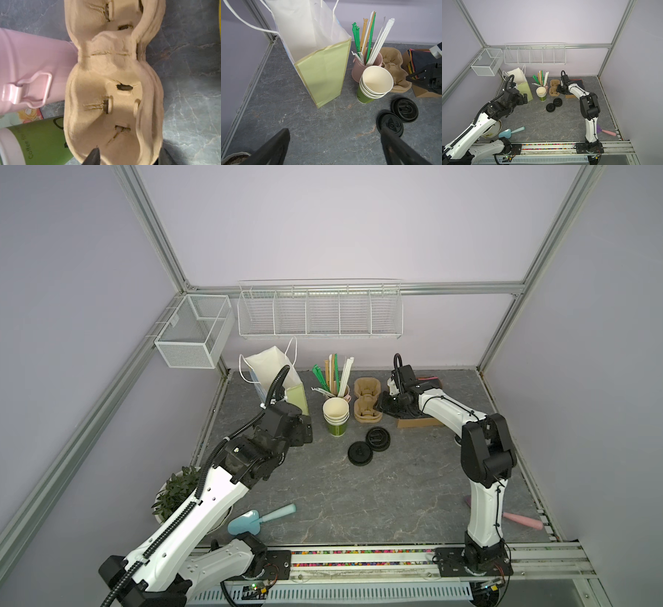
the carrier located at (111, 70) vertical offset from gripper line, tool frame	up 4 centimetres
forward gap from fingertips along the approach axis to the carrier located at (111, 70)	5 centimetres
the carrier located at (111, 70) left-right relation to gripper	left
